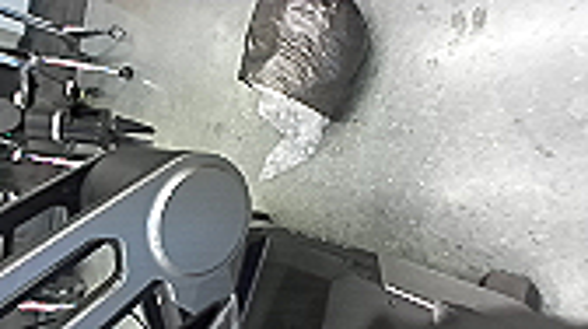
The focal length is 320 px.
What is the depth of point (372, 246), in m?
0.702
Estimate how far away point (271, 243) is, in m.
0.611
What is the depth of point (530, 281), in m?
0.474
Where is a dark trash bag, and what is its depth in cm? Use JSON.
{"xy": [306, 54], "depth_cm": 67.1}
